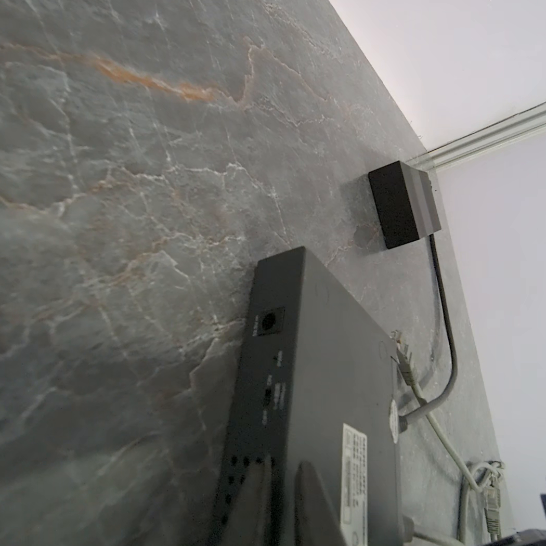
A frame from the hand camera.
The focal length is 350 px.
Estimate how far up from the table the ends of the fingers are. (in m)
0.026m
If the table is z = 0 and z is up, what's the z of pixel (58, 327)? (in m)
0.000m
